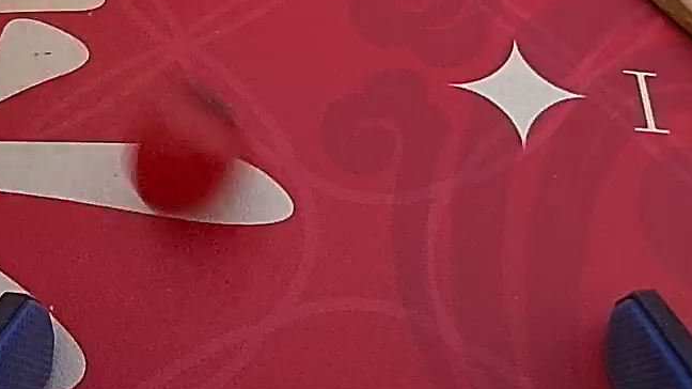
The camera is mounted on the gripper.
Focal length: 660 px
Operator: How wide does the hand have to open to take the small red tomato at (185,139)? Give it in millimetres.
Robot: around 27 millimetres
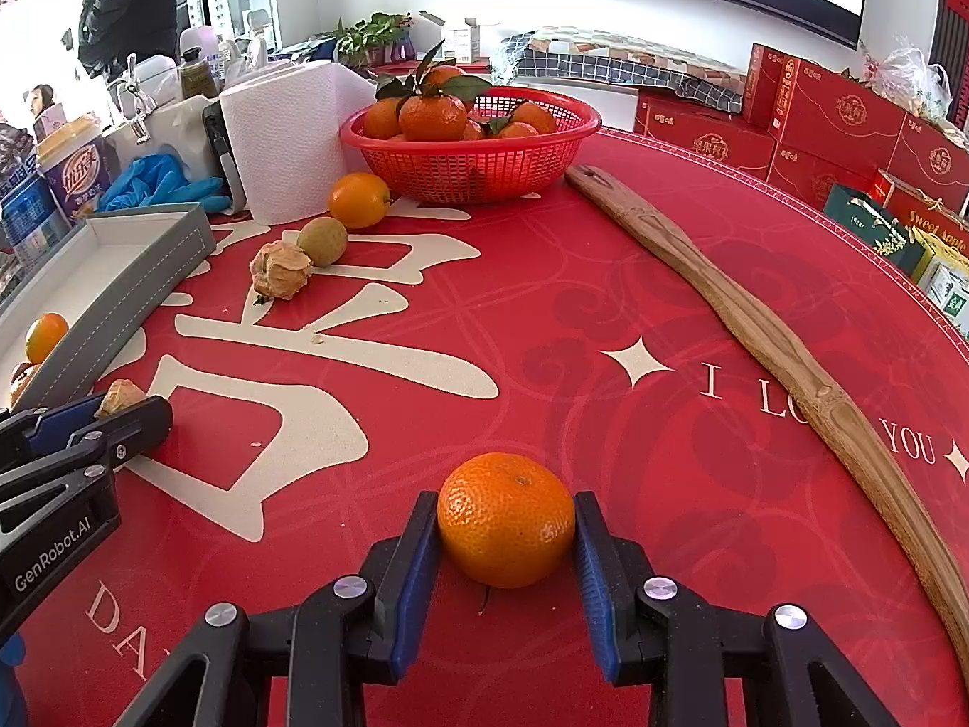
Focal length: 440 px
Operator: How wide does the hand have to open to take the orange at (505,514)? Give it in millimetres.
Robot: around 34 millimetres
